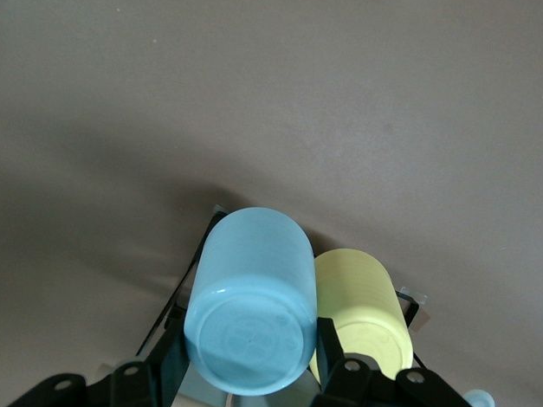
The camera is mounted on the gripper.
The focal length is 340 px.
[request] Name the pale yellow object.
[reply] A plastic cup
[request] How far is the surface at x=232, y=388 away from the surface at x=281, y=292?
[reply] 49 millimeters
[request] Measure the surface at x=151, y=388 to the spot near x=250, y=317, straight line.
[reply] 50 millimeters
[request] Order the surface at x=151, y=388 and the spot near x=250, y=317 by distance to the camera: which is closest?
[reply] the surface at x=151, y=388
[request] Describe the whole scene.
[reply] A light blue cup and a pale yellow cup sit side by side near the black gripper parts at the bottom of the view. Behind them is a plain greyish-beige surface with soft shadows. A small piece of something light blue also shows at the bottom right edge.
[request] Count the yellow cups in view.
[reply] One
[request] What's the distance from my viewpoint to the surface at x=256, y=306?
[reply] 144 millimeters
